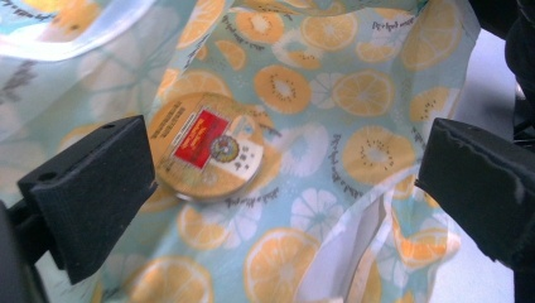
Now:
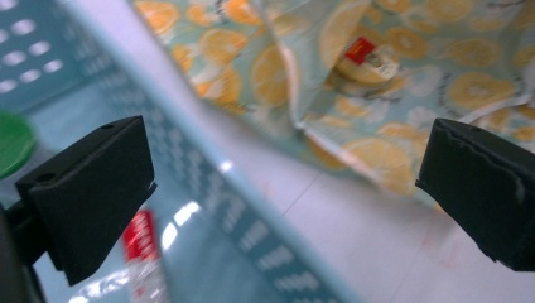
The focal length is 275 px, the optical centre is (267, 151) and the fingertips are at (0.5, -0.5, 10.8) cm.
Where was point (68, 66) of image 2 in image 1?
out of view
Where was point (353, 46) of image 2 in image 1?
[191, 131]
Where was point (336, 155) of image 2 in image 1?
out of view
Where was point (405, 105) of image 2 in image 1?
[287, 195]
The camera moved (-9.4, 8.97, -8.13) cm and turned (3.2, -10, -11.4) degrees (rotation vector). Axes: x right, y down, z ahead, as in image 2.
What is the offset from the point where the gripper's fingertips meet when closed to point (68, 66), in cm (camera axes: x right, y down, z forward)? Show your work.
In image 1: out of view, so can't triangulate
Depth ≈ 19.6 cm
Right of the camera ≈ -14.3 cm
Down from the camera ≈ -6.2 cm
From the fingertips = (right, down, depth) − fingertips = (-14.3, -6.2, 19.6) − (0.5, -0.5, 10.8) = (-14.8, -5.7, 8.8) cm
Between the fingers? no
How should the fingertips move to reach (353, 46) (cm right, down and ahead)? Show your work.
In image 1: (191, 131)
Lens distortion: small
Corrected for the turn = (191, 131) rotated by (-3.2, 10, 11.4) degrees = (244, 137)
Disparity in x = 244 − 353 = -109 px
Pixels from centre = 244 − 267 = -23 px
Depth = (focal length × move right − pixels from centre × move ahead) / disparity = (275 × (-9.4) − (-23) × (-8.13)) / (-109) = (-2585 − 186.99) / (-109) = -2771.99 / (-109) = 25.4 cm
Right of the camera = (x − centre x) × depth / focal length = (353 − 267) × 25.4 / 275 = 7.9 cm
Down from the camera = (y − centre y) × depth / focal length = (46 − 151) × 25.4 / 275 = -9.7 cm
From the fingertips = (right, down, depth) − fingertips = (7.9, -9.7, 25.4) − (0.5, -0.5, 10.8) = (7.4, -9.2, 14.6) cm
Between the fingers? no
